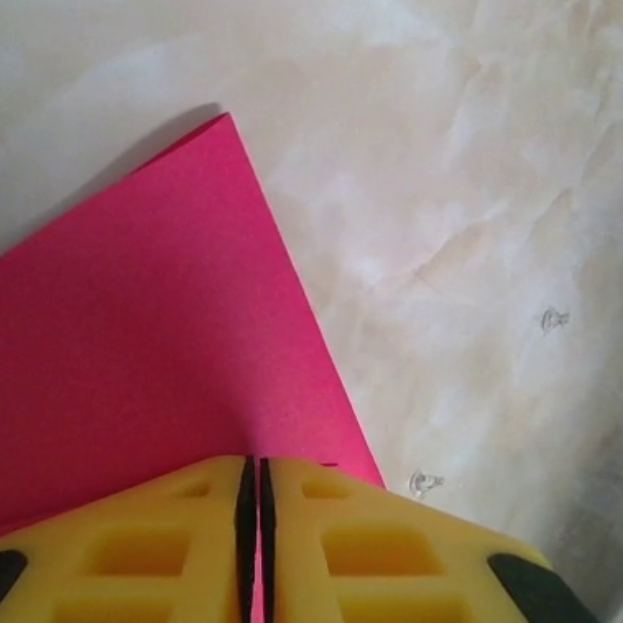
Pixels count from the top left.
Operator: Determine the lateral and vertical displacement of the end effector required to align it with the pink sheet near (96, 344) in the gripper frame. In millimeters, please.
Robot: Left by 18 millimetres, up by 30 millimetres
